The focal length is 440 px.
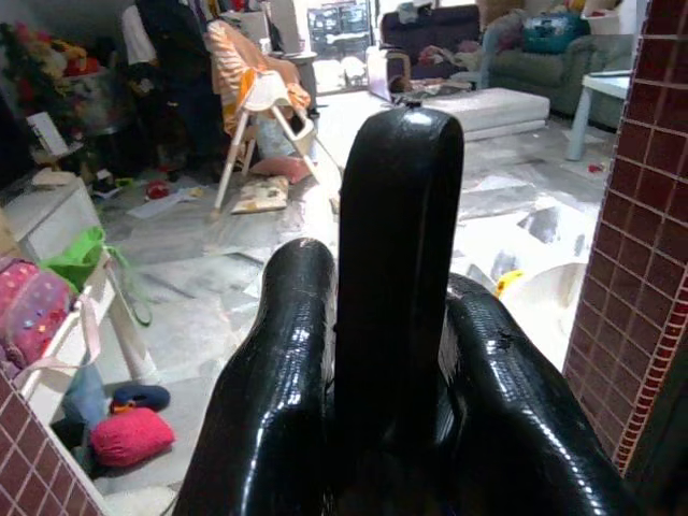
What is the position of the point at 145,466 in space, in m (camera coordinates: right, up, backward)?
(-0.457, -0.473, -0.993)

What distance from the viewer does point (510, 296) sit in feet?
3.82

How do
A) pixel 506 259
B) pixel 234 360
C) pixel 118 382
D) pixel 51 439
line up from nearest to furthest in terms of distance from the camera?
1. pixel 234 360
2. pixel 51 439
3. pixel 118 382
4. pixel 506 259

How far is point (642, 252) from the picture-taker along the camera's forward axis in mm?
573

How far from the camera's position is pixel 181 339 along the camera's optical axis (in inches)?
53.47

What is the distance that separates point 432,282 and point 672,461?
83.4 centimetres

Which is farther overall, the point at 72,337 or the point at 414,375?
the point at 72,337

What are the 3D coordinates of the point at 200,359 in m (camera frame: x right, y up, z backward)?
(-0.424, -0.296, -1.268)

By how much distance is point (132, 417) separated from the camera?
40.01 inches

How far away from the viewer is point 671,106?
496 millimetres

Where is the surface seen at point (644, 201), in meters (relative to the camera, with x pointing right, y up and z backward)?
(0.375, 0.070, -0.555)

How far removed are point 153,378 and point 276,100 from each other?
1.23m

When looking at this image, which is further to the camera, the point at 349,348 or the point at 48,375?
the point at 48,375

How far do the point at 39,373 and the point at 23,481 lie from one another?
21.2 centimetres

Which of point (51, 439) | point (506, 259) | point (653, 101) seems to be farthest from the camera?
point (506, 259)

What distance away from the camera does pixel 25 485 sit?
577 mm

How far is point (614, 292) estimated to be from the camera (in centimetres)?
63.9

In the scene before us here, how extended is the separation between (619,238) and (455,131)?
0.65 m

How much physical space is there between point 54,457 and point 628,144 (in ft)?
3.00

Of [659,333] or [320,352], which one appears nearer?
[320,352]

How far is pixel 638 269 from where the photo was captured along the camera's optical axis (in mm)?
585

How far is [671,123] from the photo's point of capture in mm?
500

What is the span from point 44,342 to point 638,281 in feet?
3.11
